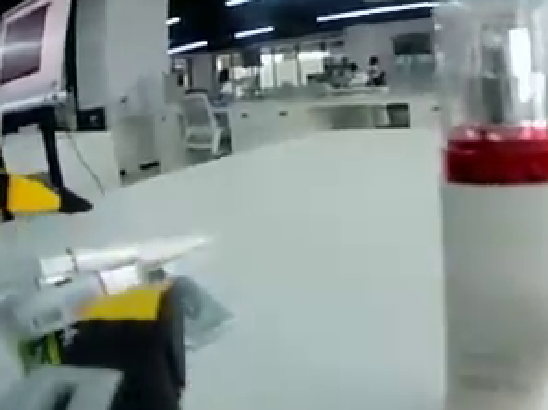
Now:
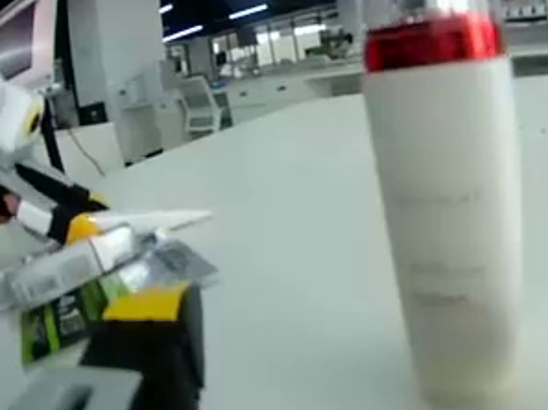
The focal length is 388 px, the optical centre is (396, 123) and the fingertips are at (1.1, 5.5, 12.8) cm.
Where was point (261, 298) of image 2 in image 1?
[276, 346]
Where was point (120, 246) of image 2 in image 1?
[128, 281]
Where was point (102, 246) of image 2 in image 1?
[110, 281]
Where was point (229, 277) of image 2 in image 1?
[243, 321]
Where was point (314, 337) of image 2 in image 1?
[334, 390]
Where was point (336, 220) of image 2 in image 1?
[350, 268]
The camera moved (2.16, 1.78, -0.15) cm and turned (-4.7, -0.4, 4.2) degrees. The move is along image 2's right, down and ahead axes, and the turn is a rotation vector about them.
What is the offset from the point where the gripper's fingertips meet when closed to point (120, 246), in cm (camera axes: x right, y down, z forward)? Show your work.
Same point in image 1: (128, 281)
Lens distortion: too large to triangulate
Estimated depth ~ 21.3 cm
Right of the camera ~ -19.5 cm
Down from the camera ~ 8.7 cm
From the fingertips = (right, down, depth) - fingertips = (-19.5, 8.7, 21.3) - (1.1, 5.5, 12.8) = (-20.6, 3.2, 8.5) cm
If I closed now, would that point be between the fingertips? no
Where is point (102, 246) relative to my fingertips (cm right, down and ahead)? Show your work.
Same point in image 1: (110, 281)
Lens distortion: too large to triangulate
Estimated depth ~ 20.4 cm
Right of the camera ~ -20.7 cm
Down from the camera ~ 8.7 cm
From the fingertips = (right, down, depth) - fingertips = (-20.7, 8.7, 20.4) - (1.1, 5.5, 12.8) = (-21.8, 3.2, 7.6) cm
If I closed now, would that point be between the fingertips? no
